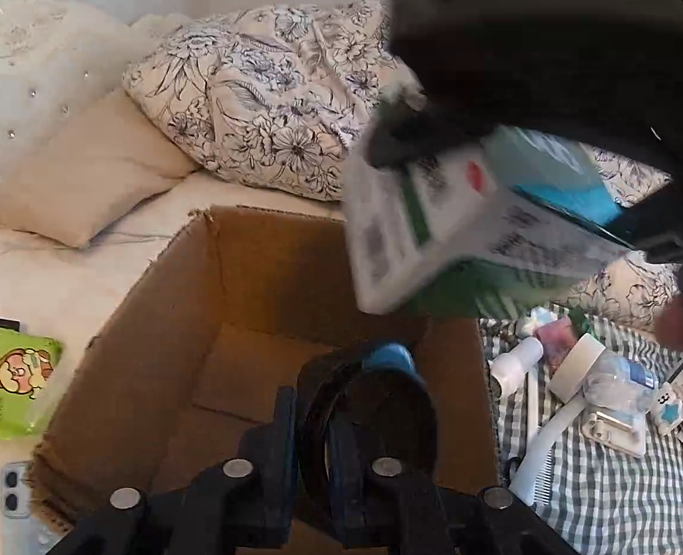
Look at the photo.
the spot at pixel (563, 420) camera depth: 33.2 cm
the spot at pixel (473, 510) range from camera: 6.5 cm
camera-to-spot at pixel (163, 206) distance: 60.1 cm
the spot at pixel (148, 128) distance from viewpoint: 62.2 cm
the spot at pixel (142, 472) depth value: 21.5 cm
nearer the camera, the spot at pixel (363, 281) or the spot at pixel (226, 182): the spot at pixel (363, 281)
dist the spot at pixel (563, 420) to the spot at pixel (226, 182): 68.9 cm
